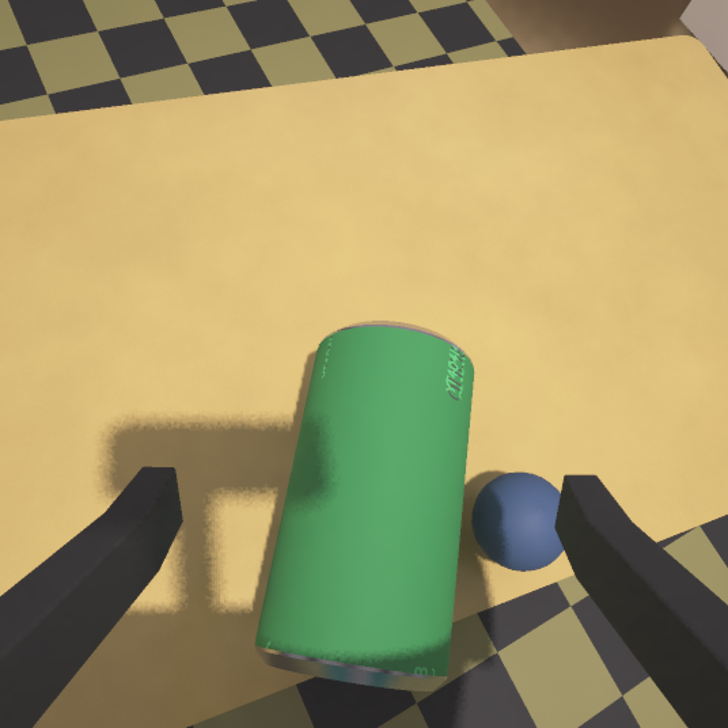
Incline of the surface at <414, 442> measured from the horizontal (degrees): 12°
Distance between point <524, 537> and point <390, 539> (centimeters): 6.4 cm
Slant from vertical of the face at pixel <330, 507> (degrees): 59°
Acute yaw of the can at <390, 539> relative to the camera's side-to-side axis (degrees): 81°
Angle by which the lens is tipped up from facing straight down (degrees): 25°
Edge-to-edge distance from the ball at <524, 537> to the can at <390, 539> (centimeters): 1.1 cm
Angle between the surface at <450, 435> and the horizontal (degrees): 39°
